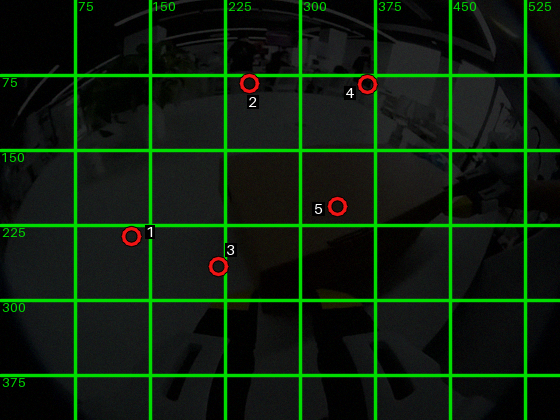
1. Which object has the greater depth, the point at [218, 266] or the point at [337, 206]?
the point at [218, 266]
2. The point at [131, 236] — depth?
around 0.21 metres
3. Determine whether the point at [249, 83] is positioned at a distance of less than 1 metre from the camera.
no
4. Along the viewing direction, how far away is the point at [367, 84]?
around 2.74 metres
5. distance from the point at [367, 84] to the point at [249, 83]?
around 2.22 metres
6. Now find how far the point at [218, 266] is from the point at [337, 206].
around 0.15 metres
